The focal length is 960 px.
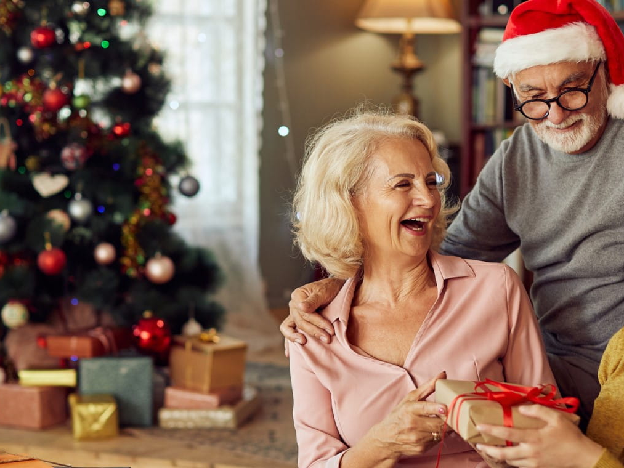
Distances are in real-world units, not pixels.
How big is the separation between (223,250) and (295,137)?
0.80 meters

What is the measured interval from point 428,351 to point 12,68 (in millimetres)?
2415

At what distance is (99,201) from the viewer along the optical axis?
3669mm

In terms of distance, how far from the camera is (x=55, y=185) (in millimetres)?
3587

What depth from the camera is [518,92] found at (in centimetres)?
208

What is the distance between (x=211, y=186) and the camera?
5217mm

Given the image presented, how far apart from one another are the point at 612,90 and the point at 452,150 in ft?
11.9

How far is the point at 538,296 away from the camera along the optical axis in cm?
225

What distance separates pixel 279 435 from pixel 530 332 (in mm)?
1874

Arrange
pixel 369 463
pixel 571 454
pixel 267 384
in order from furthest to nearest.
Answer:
1. pixel 267 384
2. pixel 369 463
3. pixel 571 454

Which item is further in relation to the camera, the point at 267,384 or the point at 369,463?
the point at 267,384

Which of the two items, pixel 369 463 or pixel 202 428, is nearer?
pixel 369 463

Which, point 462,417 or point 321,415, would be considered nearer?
point 462,417

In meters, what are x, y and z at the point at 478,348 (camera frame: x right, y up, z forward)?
(0.31, -0.21, 1.78)

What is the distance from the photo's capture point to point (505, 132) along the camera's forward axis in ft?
16.5

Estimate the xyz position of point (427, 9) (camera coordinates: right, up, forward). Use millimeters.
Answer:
(644, 1248, 5318)

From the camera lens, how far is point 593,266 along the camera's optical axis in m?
2.08

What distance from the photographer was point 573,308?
6.99ft

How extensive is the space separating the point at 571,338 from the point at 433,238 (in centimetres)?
42

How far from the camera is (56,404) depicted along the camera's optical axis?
3580mm

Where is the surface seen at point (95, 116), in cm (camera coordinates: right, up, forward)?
(-90, 49, 405)

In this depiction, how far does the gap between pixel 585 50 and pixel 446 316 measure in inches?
26.2

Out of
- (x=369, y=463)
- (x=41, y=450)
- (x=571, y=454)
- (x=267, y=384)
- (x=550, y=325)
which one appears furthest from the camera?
(x=267, y=384)
